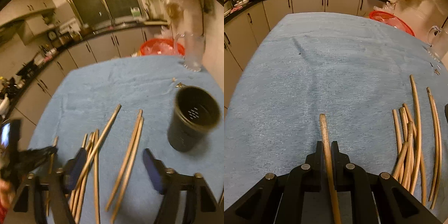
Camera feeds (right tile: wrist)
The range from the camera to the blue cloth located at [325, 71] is 173 millimeters.
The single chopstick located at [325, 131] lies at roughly 129 millimeters from the camera.
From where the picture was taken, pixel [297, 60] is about 178 millimeters away.
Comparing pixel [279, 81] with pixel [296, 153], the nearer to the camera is pixel [296, 153].
